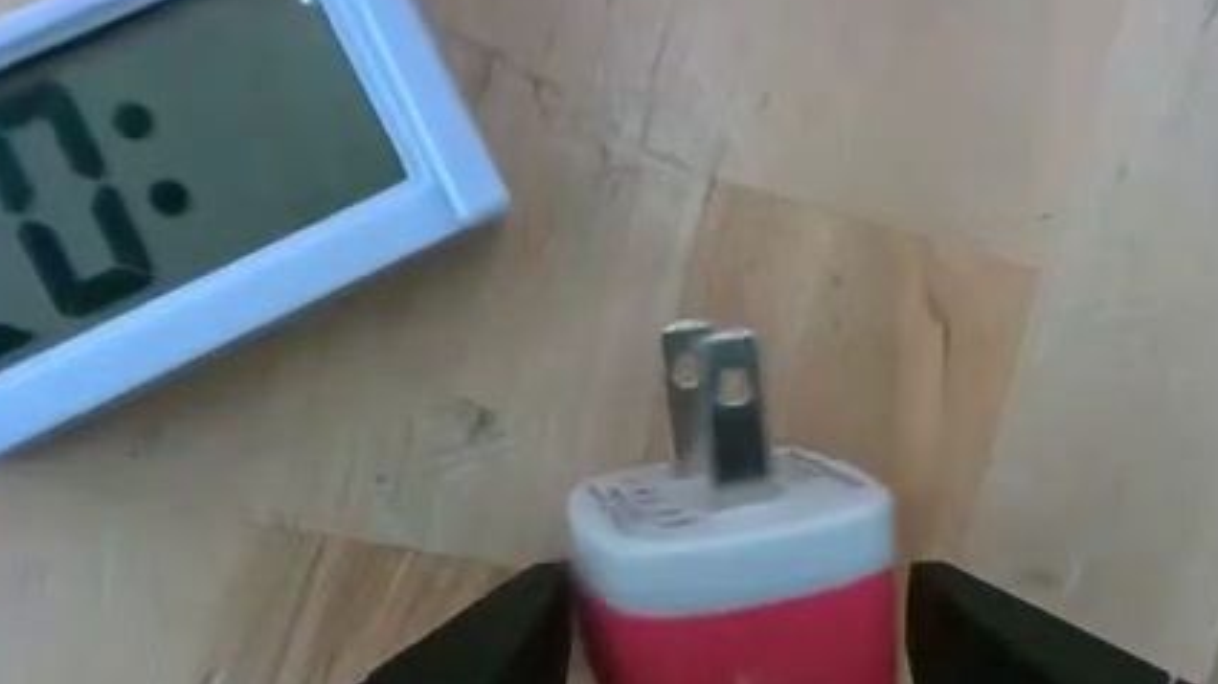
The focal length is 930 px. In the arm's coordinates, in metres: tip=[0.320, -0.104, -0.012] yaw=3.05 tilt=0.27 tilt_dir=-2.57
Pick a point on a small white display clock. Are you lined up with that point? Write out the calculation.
Small white display clock: pixel (50, 199)
Spot straight below the gripper: (746, 596)
Error right in the picture ≈ -0.065 m
Error up in the picture ≈ 0.044 m
Picture right, in the arm's axes = (cos(yaw), sin(yaw)) = (cos(3.05), sin(3.05)) = (-0.996, 0.091)
Picture up, in the arm's axes = (-sin(yaw), cos(yaw)) = (-0.091, -0.996)
Move = error right * picture right + error up * picture up = -0.065 * (-0.996, 0.091) + 0.044 * (-0.091, -0.996) = (0.061, -0.050) m
New position = tip + move = (0.320, -0.104) + (0.061, -0.050) = (0.381, -0.154) m
Distance to move = sqrt(0.061^2 + (-0.050)^2) = 0.079 m
Lined up (within 0.02 m)? 0.079 >= 0.02, so no
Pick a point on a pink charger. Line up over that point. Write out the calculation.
Pink charger: pixel (731, 538)
Spot straight below the gripper: (746, 596)
Error right in the picture ≈ -0.008 m
Error up in the picture ≈ 0.015 m
Picture right, in the arm's axes = (cos(yaw), sin(yaw)) = (cos(3.05), sin(3.05)) = (-0.996, 0.091)
Picture up, in the arm's axes = (-sin(yaw), cos(yaw)) = (-0.091, -0.996)
Move = error right * picture right + error up * picture up = -0.008 * (-0.996, 0.091) + 0.015 * (-0.091, -0.996) = (0.007, -0.016) m
New position = tip + move = (0.320, -0.104) + (0.007, -0.016) = (0.327, -0.120) m
Distance to move = sqrt(0.007^2 + (-0.016)^2) = 0.017 m
Lined up before the move (within 0.02 m)? 0.017 < 0.02, so yes
